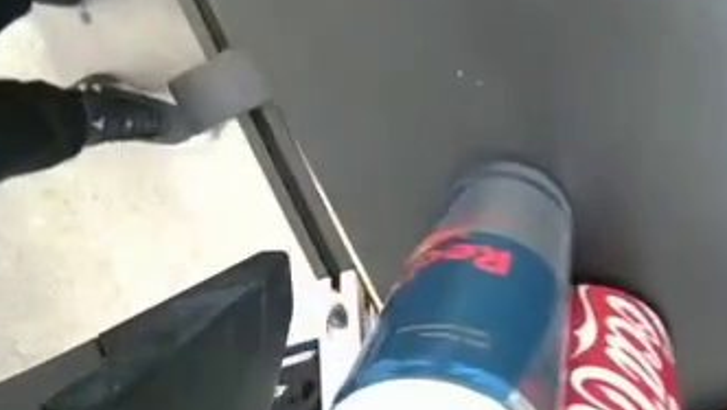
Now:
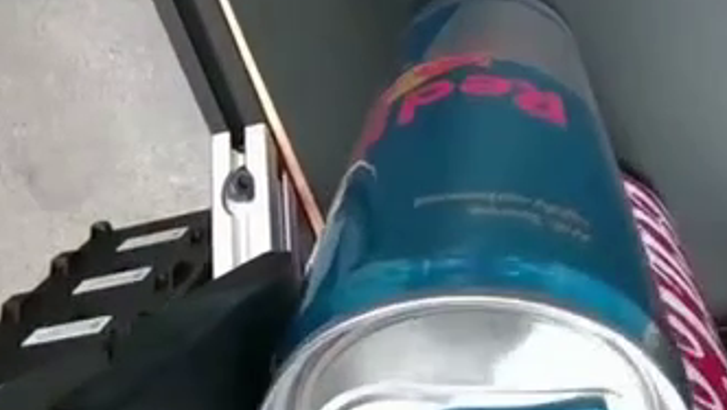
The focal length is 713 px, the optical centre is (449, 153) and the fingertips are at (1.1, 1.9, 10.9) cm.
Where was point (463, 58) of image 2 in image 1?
[454, 231]
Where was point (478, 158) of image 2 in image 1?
[441, 302]
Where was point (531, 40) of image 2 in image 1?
[509, 210]
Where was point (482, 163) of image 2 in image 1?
[442, 305]
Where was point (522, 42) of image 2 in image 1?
[501, 213]
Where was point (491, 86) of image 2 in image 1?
[463, 252]
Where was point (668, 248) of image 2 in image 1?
[640, 348]
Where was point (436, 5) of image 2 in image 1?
[464, 179]
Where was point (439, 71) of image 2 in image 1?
[438, 241]
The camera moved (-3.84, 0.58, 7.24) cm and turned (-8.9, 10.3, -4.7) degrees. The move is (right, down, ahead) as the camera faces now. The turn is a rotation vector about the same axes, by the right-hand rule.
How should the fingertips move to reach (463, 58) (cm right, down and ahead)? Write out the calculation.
Match in image 1: (454, 231)
Lens distortion: small
Without the rotation = (454, 231) rotated by (8.9, -10.3, 4.7) degrees = (323, 115)
Disparity in x = 323 - 463 = -140 px
Pixels from centre = 323 - 449 = -126 px
Depth = (focal length · move right - pixels from centre · move ahead) / disparity = (713 · (-3.84) - (-126) · 7.24) / (-140) = (-2737.92 - (-912.24)) / (-140) = -1825.68 / (-140) = 13.0 cm
Right of the camera = (x - centre x) · depth / focal length = (463 - 449) · 13.0 / 713 = 0.3 cm
Down from the camera = (y - centre y) · depth / focal length = (58 - 153) · 13.0 / 713 = -1.7 cm
Offset = (right, down, depth) - fingertips = (0.3, -1.7, 13.0) - (1.1, 1.9, 10.9) = (-0.8, -3.6, 2.1) cm
Between the fingers? no
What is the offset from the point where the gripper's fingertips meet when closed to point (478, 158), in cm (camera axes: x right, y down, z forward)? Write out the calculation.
Match in image 1: (441, 302)
Lens distortion: small
Without the rotation = (441, 302) rotated by (8.9, -10.3, 4.7) degrees = (305, 184)
Disparity in x = 305 - 478 = -173 px
Pixels from centre = 305 - 449 = -144 px
Depth = (focal length · move right - pixels from centre · move ahead) / disparity = (713 · (-3.84) - (-144) · 7.24) / (-173) = (-2737.92 - (-1042.56)) / (-173) = -1695.36 / (-173) = 9.8 cm
Right of the camera = (x - centre x) · depth / focal length = (478 - 449) · 9.8 / 713 = 0.4 cm
Down from the camera = (y - centre y) · depth / focal length = (158 - 153) · 9.8 / 713 = 0.1 cm
Offset = (right, down, depth) - fingertips = (0.4, 0.1, 9.8) - (1.1, 1.9, 10.9) = (-0.7, -1.8, -1.1) cm
Between the fingers? no
